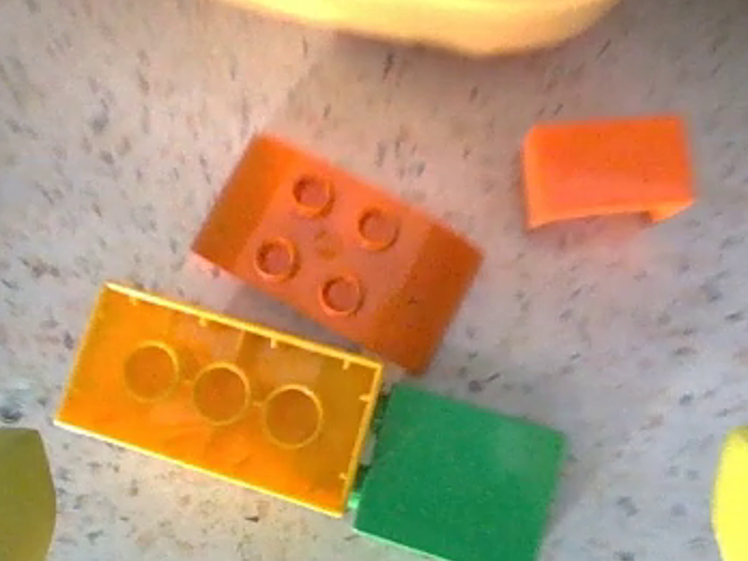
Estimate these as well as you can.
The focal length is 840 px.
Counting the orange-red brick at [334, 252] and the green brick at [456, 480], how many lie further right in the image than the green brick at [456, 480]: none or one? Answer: none
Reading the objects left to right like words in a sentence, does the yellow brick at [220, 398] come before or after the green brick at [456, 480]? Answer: before
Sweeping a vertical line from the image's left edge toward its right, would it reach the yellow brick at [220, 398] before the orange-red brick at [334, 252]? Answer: yes
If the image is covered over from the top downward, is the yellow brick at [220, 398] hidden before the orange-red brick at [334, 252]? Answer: no
